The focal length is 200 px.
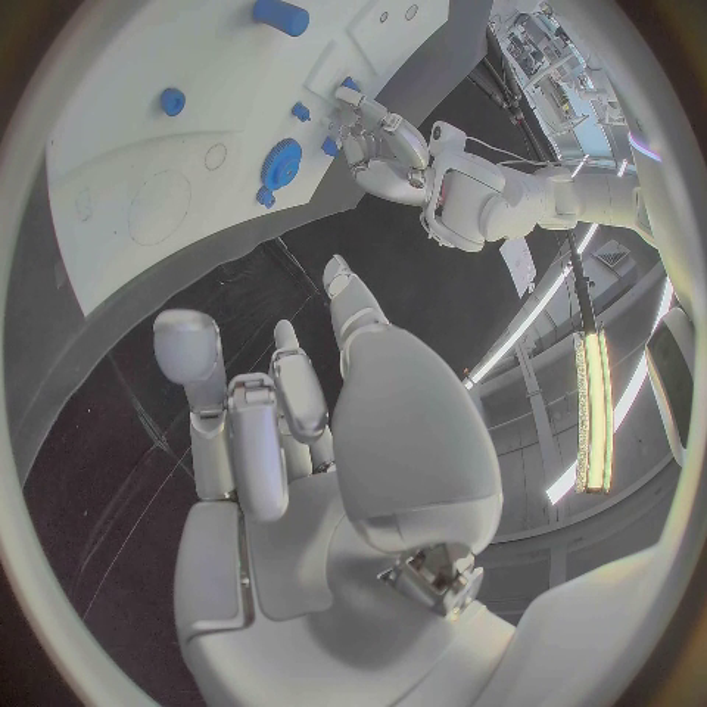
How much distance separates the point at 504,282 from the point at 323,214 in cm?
110.8

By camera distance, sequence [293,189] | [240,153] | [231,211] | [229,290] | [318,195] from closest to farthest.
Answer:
[240,153] → [231,211] → [293,189] → [318,195] → [229,290]

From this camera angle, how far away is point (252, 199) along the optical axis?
8.79 inches

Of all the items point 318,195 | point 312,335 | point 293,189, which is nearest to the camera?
point 293,189

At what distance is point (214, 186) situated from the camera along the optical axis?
15.1cm

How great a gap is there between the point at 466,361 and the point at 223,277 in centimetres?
133.3

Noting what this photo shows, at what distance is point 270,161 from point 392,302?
89.9 cm

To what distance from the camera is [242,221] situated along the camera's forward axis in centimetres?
24.1

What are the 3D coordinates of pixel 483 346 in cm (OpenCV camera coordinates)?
(84.6, -3.4, 105.6)

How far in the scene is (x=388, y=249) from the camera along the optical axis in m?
0.95

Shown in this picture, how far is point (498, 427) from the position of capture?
2.19 meters

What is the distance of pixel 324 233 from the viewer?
95.4 cm

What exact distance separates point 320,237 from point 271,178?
820mm

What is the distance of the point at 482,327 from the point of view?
1027mm

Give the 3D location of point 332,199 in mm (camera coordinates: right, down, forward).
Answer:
(-39, -337, 480)

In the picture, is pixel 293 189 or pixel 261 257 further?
pixel 261 257

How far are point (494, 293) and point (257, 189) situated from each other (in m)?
1.26

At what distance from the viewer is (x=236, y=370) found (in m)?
0.68

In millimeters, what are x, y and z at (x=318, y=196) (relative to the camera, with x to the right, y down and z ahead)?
(-64, -289, 400)

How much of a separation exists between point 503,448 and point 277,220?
3281 mm

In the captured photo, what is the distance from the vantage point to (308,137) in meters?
0.21

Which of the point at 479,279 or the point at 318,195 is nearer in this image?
the point at 318,195
